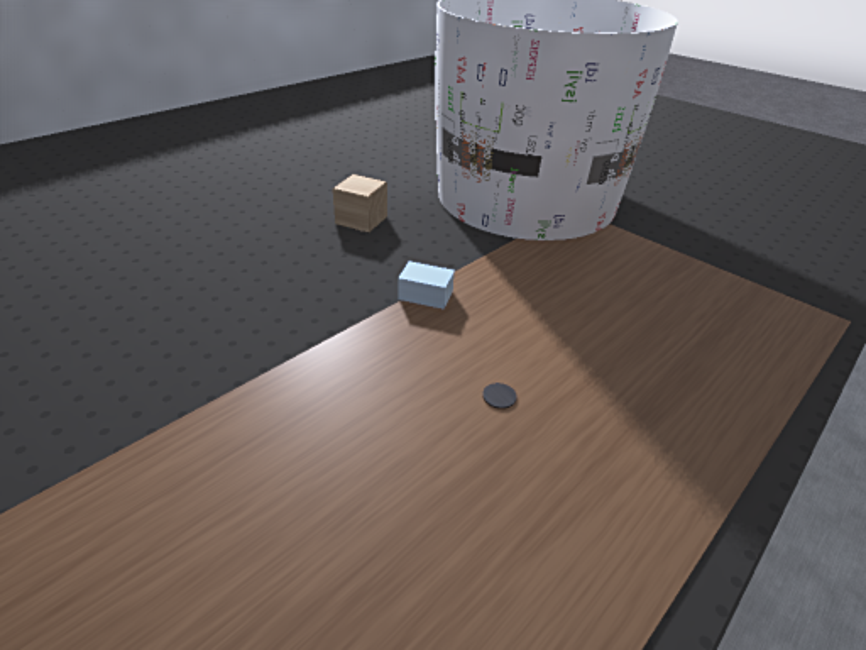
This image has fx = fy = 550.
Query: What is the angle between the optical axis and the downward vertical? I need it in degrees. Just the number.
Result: 52
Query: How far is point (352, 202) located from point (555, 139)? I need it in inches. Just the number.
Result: 8
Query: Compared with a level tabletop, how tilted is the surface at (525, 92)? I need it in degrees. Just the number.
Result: 88
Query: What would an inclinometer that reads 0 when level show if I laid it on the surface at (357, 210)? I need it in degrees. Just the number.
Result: 90
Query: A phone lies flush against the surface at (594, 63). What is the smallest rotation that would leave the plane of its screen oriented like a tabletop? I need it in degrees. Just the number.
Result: 89
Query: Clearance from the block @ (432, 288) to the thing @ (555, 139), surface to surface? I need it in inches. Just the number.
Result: 4
